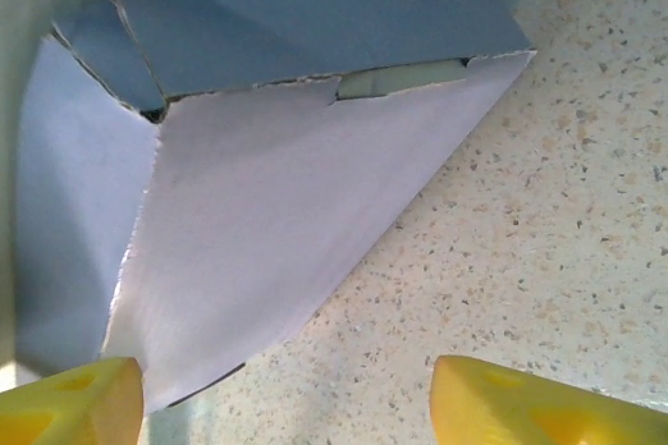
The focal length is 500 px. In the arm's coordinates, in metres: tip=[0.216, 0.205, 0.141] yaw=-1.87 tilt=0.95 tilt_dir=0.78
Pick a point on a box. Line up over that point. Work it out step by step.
Box: pixel (277, 180)
Spot straight below the gripper: (574, 277)
Gap right in the picture ≈ -0.027 m
Gap up in the picture ≈ 0.037 m
Picture right, in the arm's axes = (cos(yaw), sin(yaw)) = (cos(-1.87), sin(-1.87)) = (-0.295, -0.956)
Picture up, in the arm's axes = (-sin(yaw), cos(yaw)) = (0.956, -0.295)
Move = gap right · picture right + gap up · picture up = -0.027 · (-0.295, -0.956) + 0.037 · (0.956, -0.295) = (0.043, 0.015) m
Target = tip + move = (0.216, 0.205) + (0.043, 0.015) = (0.259, 0.220) m
Distance to move = √(0.043² + 0.015²) = 0.046 m
Already lined up (within 0.02 m)? 0.046 ≥ 0.02, so no
